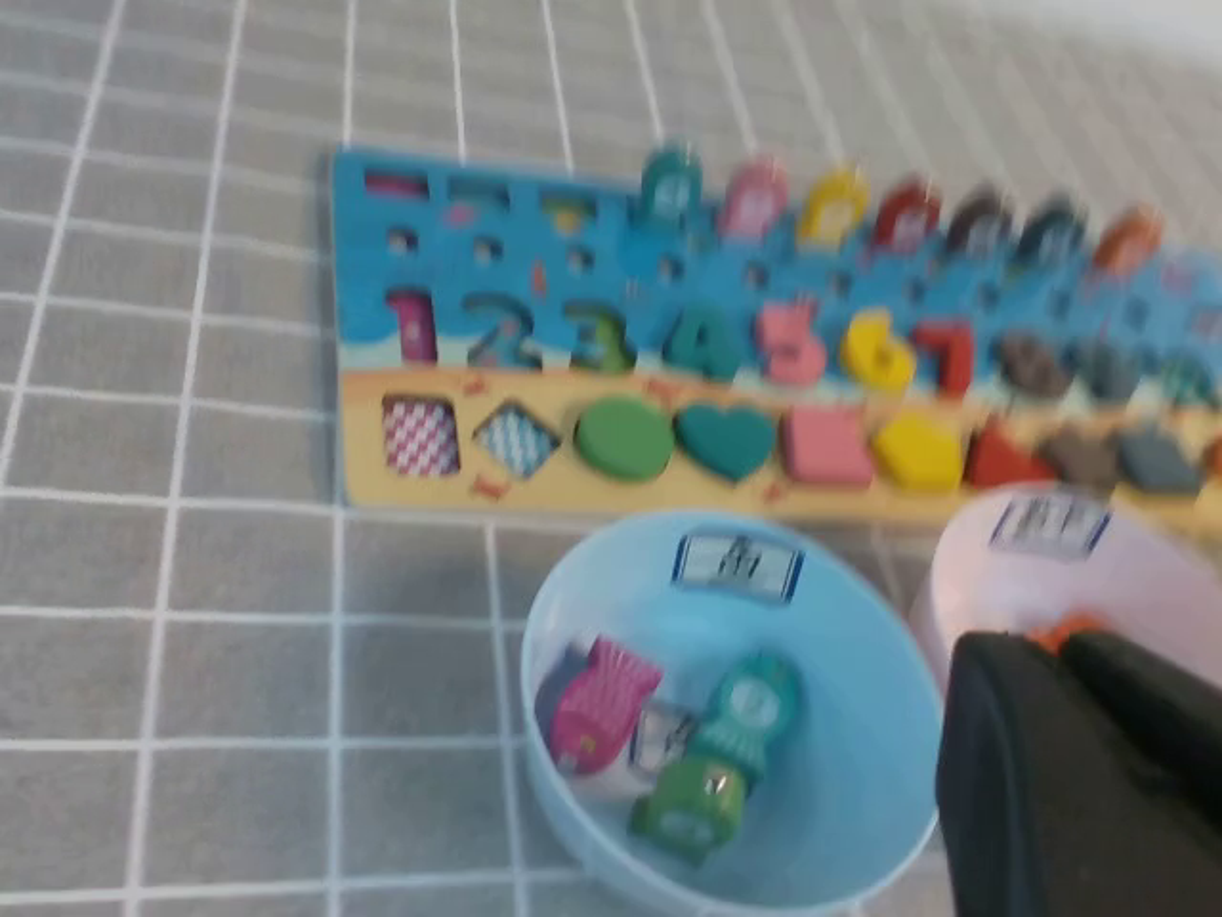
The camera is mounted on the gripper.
Please check if the small round green disc's width goes beyond 20 millimetres. (Y/N)
Answer: Y
Please work out how wide the teal heart is. A rough figure will do. Write numbers in words.
Answer: thirty-five millimetres
camera to the bowl near [697, 591] distance pls
A rough figure will do. Write numbers in words.
Answer: three hundred fifty-eight millimetres
